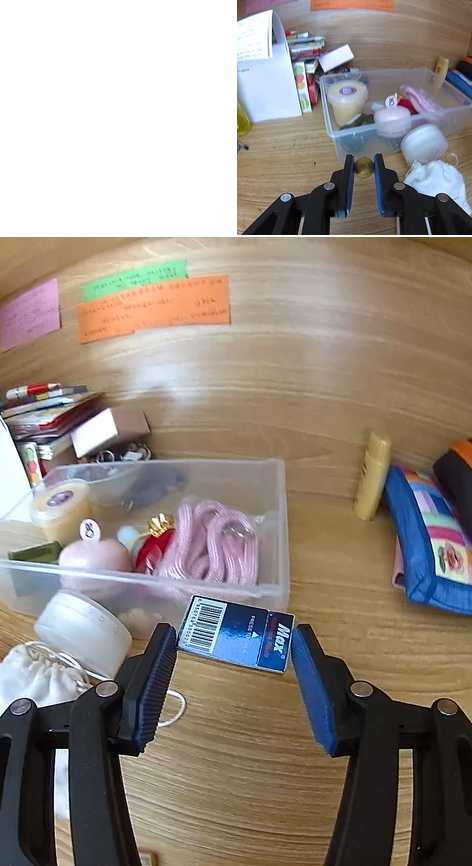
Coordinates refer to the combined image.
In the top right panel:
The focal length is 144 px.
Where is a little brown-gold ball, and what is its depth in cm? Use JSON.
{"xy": [363, 167], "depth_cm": 11.2}
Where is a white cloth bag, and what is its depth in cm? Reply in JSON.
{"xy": [437, 181], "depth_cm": 12.6}
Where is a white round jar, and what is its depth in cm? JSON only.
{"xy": [423, 143], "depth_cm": 16.6}
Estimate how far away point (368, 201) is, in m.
0.159
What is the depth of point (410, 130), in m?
0.183
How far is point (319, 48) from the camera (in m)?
0.222
